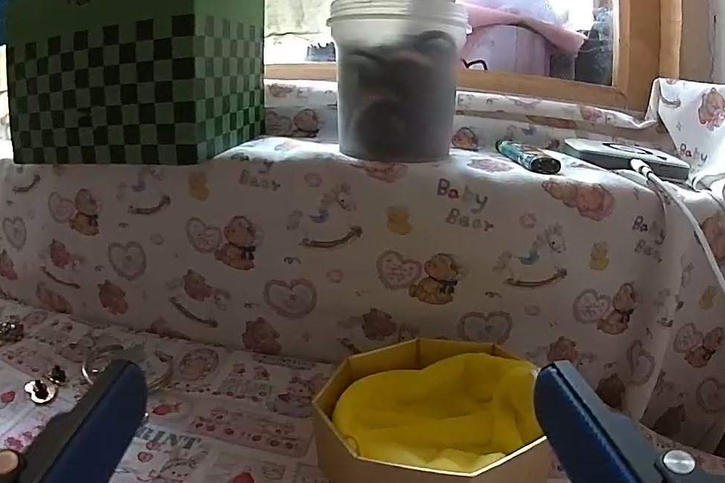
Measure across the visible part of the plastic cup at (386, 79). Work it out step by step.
Physical size ≈ 7.6 cm
Edges: (338, 79), (456, 79)
Apparent size = 456 - 338 = 118 px
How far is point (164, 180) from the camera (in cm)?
29.3
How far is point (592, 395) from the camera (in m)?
0.083
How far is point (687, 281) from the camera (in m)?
0.246
